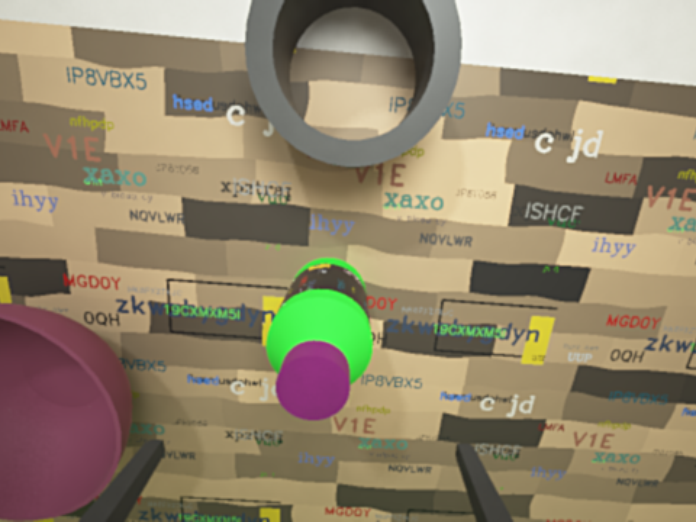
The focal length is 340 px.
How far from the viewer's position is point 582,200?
222 millimetres

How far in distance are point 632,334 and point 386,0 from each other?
0.279 m

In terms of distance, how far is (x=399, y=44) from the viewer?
20.0cm

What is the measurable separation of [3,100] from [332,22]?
20.5 centimetres

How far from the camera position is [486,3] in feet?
0.637

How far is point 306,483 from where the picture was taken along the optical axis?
284 millimetres

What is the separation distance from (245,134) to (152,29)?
0.248ft

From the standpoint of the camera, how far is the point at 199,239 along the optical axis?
23.1 centimetres

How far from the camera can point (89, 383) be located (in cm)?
25.5

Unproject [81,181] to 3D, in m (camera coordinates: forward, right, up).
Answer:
(0.221, -0.172, 0.051)

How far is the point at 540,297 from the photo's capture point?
0.240 m

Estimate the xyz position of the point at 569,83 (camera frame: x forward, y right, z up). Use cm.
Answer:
(20.4, 13.5, 10.8)

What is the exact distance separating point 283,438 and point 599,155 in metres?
0.305

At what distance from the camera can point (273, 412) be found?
26.6 centimetres
